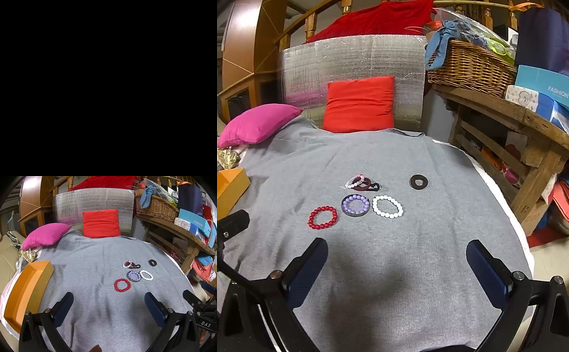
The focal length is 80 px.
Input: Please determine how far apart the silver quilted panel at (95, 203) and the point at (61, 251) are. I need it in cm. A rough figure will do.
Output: ~70 centimeters
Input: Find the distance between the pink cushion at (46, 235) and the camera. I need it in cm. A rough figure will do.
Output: I'd estimate 42 centimeters.
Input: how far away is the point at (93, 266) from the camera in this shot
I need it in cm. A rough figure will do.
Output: About 39 centimeters.
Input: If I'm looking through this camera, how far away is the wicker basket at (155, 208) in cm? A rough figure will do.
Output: Roughly 49 centimeters.
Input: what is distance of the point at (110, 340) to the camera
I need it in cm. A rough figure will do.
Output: It's about 16 centimeters away.
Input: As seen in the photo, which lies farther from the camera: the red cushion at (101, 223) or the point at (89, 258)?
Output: The red cushion at (101, 223) sits farther back.
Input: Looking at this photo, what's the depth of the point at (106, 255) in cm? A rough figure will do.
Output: About 47 centimeters.
